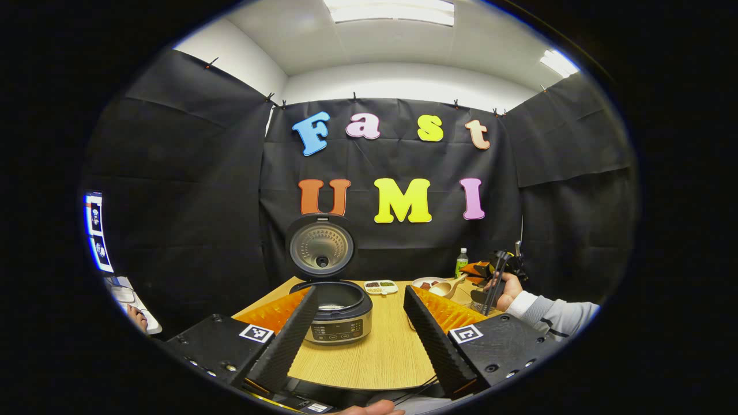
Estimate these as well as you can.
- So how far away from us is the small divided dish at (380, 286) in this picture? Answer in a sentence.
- The small divided dish at (380, 286) appears at a camera distance of 0.805 m.
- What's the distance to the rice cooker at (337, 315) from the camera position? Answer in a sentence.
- In camera coordinates, the rice cooker at (337, 315) has a depth of 0.346 m.
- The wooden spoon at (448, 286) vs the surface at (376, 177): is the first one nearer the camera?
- Yes
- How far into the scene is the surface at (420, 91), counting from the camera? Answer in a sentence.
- Looking through the camera, the surface at (420, 91) is about 1.267 m away.
